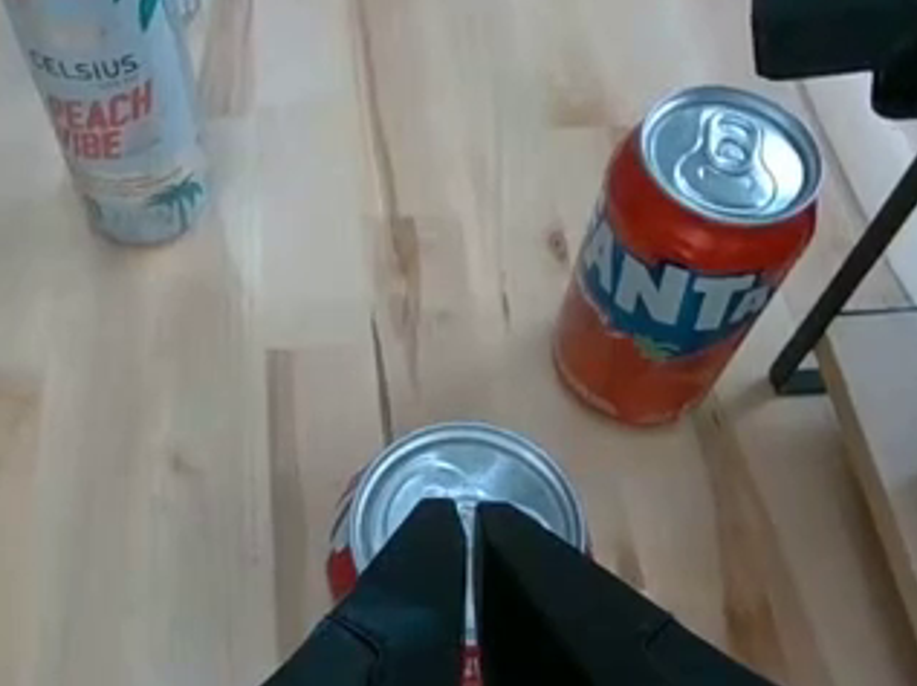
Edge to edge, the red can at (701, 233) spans 6.0 centimetres.
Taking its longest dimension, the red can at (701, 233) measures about 12.4 centimetres.
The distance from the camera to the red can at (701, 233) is 26.7 centimetres.
